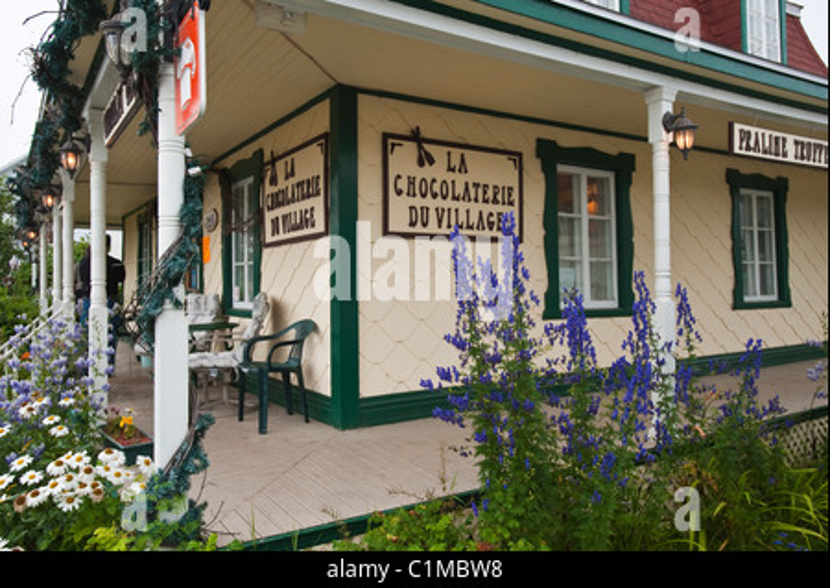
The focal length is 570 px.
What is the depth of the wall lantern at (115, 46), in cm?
261.5
